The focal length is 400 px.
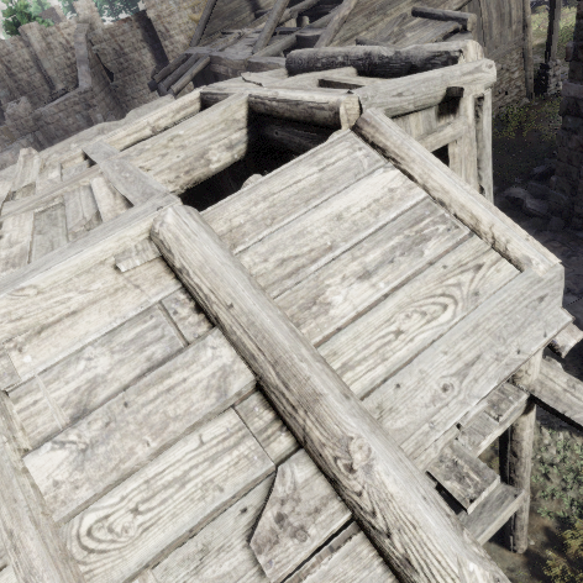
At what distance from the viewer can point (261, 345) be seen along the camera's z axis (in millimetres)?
3010

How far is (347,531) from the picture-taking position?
2705 millimetres

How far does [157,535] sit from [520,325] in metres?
3.27

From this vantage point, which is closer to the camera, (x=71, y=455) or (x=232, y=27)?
(x=71, y=455)

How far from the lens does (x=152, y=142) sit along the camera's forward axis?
5764 mm

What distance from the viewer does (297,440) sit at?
2.96 m

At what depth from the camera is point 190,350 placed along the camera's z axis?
10.5 feet

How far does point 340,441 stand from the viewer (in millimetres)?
2697

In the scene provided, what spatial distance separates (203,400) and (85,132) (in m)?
8.39

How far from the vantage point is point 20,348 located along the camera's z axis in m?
3.31

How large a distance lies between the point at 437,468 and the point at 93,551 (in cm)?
330

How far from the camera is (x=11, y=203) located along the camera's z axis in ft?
18.0

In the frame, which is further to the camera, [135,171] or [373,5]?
[373,5]

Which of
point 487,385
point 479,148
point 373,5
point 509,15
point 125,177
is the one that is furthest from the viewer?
point 509,15

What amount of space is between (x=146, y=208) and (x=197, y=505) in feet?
8.70

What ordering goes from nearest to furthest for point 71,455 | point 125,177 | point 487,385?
point 71,455 < point 487,385 < point 125,177

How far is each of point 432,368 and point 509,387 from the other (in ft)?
6.95

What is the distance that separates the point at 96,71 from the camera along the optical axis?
1147 inches

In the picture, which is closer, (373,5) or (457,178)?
(457,178)

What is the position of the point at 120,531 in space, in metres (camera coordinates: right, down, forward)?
(-1.18, 1.66, 2.68)

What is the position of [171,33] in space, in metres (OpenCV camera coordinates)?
(-8.90, -18.93, 29.18)

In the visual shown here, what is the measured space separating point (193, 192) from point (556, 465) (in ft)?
35.6

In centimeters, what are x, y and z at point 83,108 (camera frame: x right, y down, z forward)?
(-1449, -1272, 2736)
